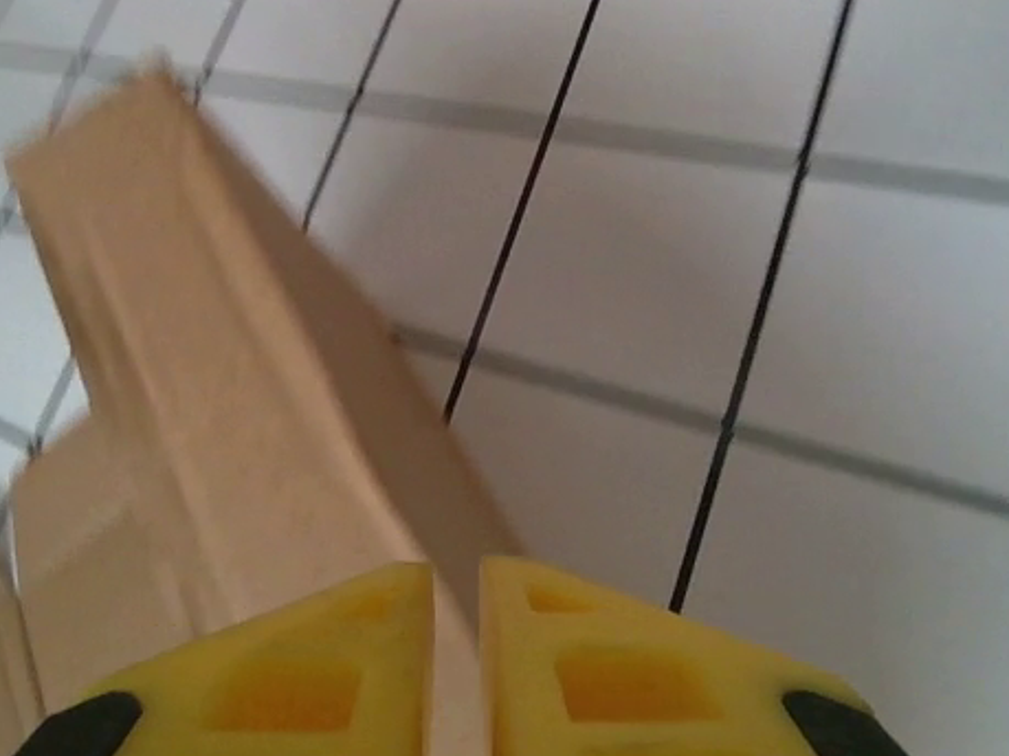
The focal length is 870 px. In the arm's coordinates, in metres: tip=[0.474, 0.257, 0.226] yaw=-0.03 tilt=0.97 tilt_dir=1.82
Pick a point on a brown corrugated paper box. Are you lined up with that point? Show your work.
Brown corrugated paper box: pixel (260, 456)
Where the gripper would land, going straight down: (711, 662)
Error right in the image ≈ -0.060 m
Error up in the image ≈ 0.034 m
Image right, in the arm's axes = (cos(yaw), sin(yaw)) = (cos(-0.03), sin(-0.03)) = (1.000, -0.030)
Image up, in the arm's axes = (-sin(yaw), cos(yaw)) = (0.030, 1.000)
Move = error right × image right + error up × image up = -0.060 × (1.000, -0.030) + 0.034 × (0.030, 1.000) = (-0.059, 0.036) m
Goal = tip + move = (0.474, 0.257) + (-0.059, 0.036) = (0.415, 0.293) m
Length of the move = √((-0.059)² + 0.036²) = 0.069 m
Lined up (within 0.02 m)? 0.069 ≥ 0.02, so no
